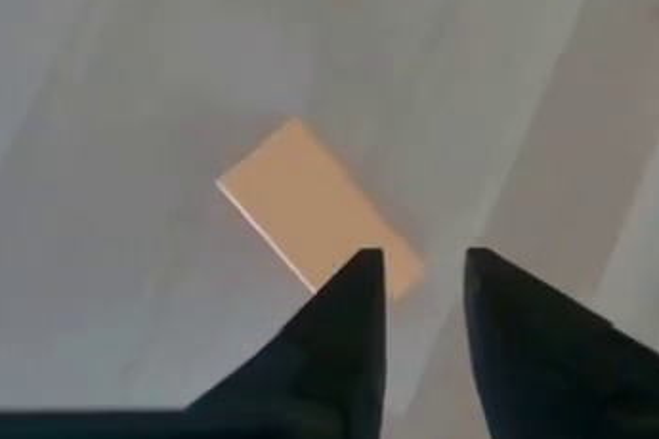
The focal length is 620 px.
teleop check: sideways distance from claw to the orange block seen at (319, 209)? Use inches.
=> 0.9 in left
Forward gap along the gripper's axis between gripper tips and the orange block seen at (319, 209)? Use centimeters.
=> 7.0 cm
